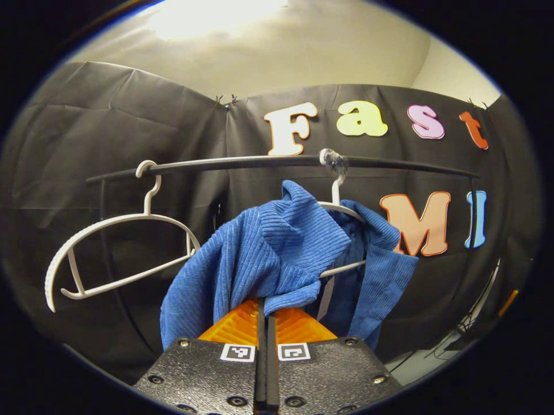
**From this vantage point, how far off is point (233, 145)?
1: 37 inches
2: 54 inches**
1

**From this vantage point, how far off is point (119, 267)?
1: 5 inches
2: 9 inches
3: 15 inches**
3

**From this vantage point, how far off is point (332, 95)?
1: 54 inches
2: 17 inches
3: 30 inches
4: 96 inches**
3

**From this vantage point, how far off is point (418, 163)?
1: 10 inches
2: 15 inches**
1

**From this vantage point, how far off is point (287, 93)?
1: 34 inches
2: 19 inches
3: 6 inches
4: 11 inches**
1

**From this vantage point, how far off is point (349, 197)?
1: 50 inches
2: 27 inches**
2

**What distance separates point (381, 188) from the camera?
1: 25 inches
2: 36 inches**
1

